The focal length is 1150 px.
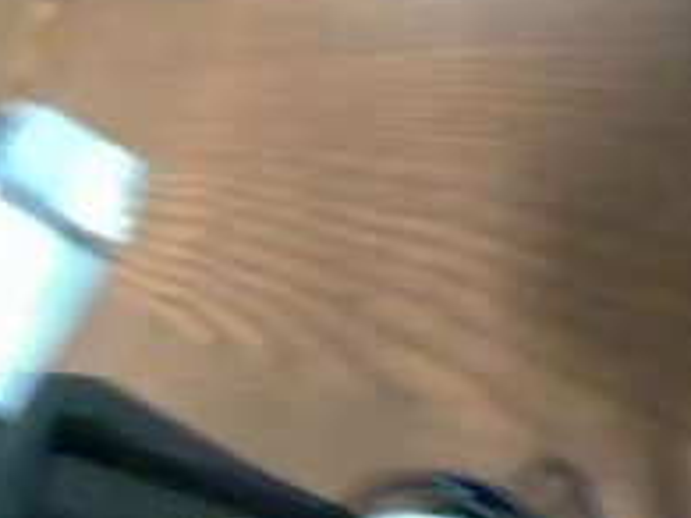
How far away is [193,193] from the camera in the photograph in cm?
60.5

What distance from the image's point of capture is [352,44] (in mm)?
521

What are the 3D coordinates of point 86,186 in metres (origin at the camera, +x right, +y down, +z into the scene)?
(-0.042, -0.012, 0.198)

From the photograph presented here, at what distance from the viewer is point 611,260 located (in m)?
0.35

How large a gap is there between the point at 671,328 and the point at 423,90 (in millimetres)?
178

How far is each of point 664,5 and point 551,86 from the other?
0.05m

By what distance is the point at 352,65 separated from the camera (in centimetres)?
51.5

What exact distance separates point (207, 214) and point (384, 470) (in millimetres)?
217

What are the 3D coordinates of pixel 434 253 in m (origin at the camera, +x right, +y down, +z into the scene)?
(0.034, -0.002, 0.421)

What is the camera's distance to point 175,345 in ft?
1.85

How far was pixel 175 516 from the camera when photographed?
0.23m

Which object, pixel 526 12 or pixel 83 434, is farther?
pixel 526 12

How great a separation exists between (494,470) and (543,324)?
4.8cm

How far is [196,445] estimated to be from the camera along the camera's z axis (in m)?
0.24

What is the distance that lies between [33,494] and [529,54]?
0.26 m

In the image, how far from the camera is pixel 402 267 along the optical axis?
43.5cm

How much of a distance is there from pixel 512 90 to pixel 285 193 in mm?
144

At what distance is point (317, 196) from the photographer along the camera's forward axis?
19.81 inches

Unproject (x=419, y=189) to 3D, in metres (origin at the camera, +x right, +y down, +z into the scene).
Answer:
(0.030, -0.027, 0.443)
